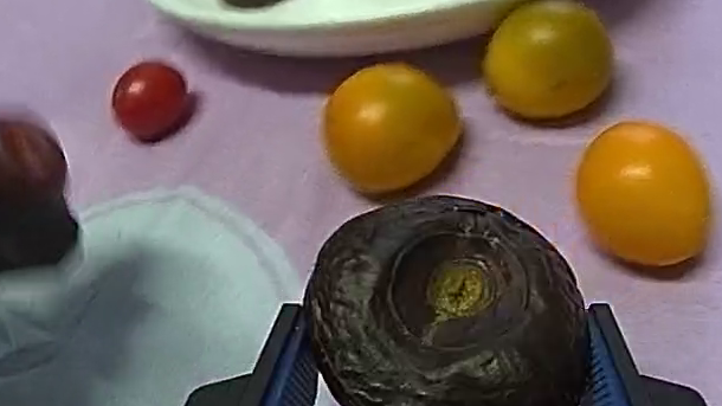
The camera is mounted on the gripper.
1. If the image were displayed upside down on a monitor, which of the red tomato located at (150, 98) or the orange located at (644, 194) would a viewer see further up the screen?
The orange.
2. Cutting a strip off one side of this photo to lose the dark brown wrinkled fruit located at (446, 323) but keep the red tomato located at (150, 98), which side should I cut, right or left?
Right.
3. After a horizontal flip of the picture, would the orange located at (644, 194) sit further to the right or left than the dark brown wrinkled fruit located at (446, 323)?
Left.
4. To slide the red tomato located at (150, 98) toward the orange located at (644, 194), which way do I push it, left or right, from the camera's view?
Right.
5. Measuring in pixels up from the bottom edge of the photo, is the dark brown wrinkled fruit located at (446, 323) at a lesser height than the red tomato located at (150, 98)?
Yes.
